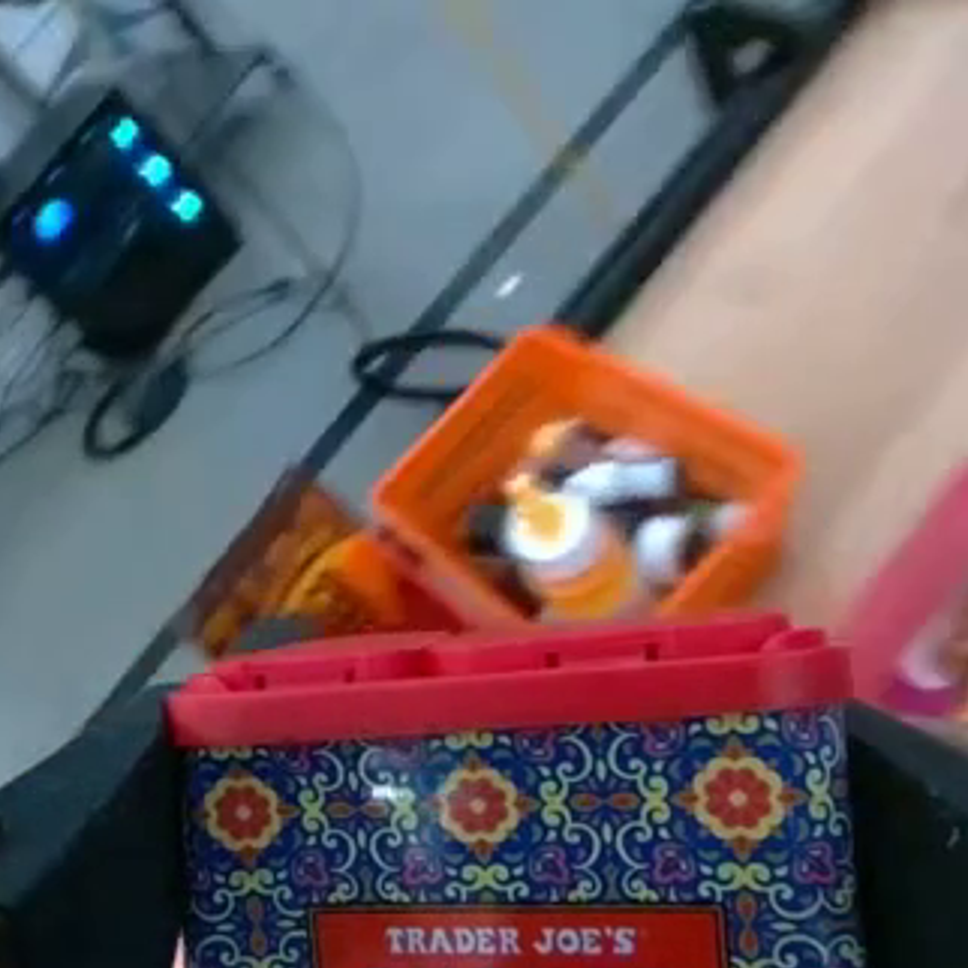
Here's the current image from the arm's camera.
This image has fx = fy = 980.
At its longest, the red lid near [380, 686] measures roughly sixty-one millimetres.
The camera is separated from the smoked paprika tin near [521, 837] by eighty-four millimetres.
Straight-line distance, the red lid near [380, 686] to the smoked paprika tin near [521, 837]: eighteen millimetres.
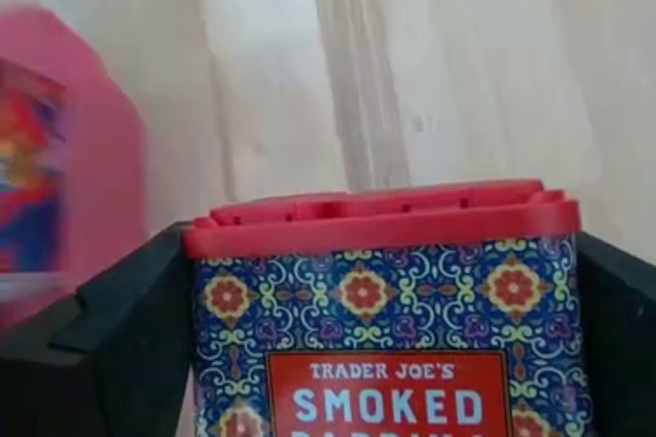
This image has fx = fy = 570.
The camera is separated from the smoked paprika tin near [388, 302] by eighty-four millimetres.
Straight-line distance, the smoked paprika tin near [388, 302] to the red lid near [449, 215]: sixteen millimetres.
